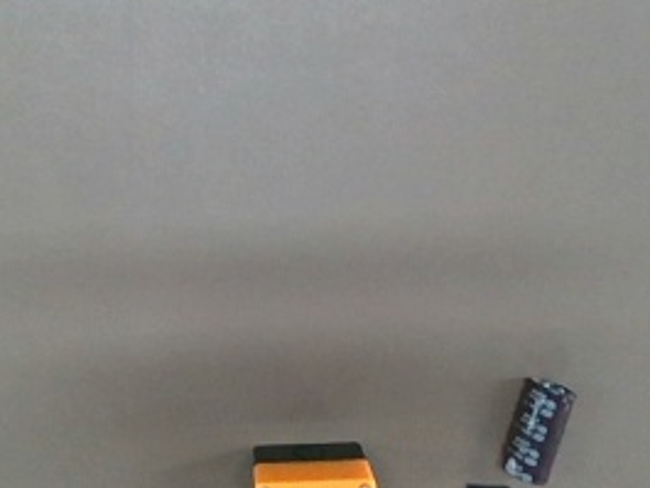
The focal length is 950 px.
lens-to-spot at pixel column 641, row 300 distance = 64.0cm
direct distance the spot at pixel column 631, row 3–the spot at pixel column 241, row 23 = 24.9cm
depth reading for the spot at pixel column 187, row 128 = 59.3cm
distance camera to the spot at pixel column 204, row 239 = 60.6cm
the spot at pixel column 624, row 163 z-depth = 62.4cm
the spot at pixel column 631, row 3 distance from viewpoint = 60.8cm
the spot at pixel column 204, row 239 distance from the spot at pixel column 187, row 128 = 7.1cm
